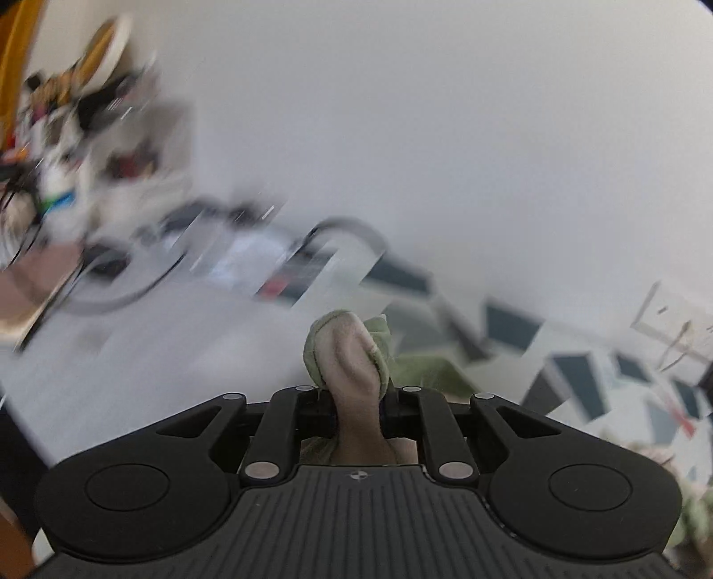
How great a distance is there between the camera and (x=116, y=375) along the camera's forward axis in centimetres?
24.3

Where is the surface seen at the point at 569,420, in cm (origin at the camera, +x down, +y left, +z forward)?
(14.7, -24.6, 31.2)

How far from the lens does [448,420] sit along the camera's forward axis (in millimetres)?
80

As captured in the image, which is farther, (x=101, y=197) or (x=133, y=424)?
(x=101, y=197)

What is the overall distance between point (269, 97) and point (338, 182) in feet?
0.633

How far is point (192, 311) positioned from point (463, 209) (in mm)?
406

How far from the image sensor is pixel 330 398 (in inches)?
4.28

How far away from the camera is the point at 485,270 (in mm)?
512

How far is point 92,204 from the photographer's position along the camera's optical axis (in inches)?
17.65

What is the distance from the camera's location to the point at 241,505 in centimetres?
4.8

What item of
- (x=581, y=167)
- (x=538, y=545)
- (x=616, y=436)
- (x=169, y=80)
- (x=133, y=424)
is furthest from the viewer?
(x=169, y=80)

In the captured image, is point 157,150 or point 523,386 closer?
point 523,386

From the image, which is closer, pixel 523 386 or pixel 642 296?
pixel 523 386

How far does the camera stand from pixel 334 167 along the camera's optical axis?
1.661 feet

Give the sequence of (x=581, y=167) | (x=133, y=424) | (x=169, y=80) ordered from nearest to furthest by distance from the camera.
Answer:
(x=133, y=424) < (x=581, y=167) < (x=169, y=80)

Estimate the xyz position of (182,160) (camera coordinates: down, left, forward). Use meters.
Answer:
(-0.268, 0.352, 0.560)

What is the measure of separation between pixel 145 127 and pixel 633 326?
3.017 feet

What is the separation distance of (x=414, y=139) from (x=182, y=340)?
41.2cm

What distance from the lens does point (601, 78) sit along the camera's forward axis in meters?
0.301

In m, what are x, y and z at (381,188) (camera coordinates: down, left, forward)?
(-0.166, -0.037, 0.504)

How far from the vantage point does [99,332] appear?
0.277m

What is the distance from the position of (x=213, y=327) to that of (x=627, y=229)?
1.946ft

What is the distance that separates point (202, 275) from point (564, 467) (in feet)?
1.439
